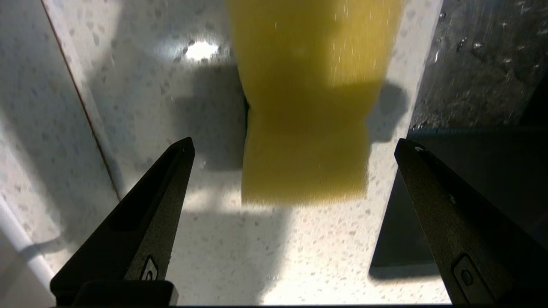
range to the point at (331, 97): 116 mm
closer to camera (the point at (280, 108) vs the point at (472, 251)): The point at (472, 251)
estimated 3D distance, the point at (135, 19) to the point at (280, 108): 66 mm
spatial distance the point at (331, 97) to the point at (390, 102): 37 mm
